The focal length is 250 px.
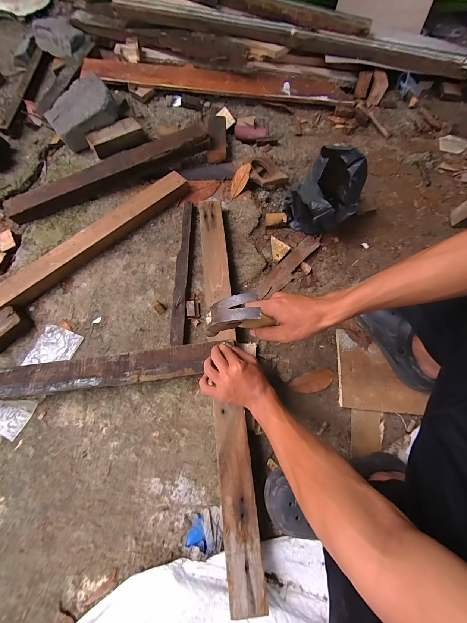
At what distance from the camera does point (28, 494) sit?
1.557 ft

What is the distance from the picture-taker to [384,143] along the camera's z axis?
80.0 centimetres

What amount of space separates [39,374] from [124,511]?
0.308 metres

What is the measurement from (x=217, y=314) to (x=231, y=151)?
2.146 ft

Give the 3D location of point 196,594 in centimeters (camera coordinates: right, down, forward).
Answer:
(-6.0, 46.3, 40.5)

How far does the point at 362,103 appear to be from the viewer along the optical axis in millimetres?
830

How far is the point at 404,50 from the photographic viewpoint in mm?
769

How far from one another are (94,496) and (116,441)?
3.92 inches

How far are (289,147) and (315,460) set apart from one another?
33.09 inches

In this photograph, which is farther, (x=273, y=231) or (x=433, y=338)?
(x=273, y=231)

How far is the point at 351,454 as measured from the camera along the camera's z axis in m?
0.502

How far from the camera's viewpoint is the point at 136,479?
1.589ft

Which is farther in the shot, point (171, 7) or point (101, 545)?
point (171, 7)

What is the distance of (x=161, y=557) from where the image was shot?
444 mm

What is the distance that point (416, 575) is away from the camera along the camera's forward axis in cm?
17.5

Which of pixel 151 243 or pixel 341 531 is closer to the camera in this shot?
pixel 341 531

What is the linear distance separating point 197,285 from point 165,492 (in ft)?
1.441

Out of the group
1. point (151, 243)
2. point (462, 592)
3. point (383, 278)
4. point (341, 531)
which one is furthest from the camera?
point (151, 243)

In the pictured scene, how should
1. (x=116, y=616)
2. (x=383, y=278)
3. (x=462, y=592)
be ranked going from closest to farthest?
(x=462, y=592), (x=383, y=278), (x=116, y=616)

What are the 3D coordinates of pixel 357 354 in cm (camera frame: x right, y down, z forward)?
(28.3, 9.9, 56.6)

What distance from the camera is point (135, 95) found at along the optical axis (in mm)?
805

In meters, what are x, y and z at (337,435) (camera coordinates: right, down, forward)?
(0.218, 0.261, 0.519)

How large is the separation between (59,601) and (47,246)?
0.726 meters
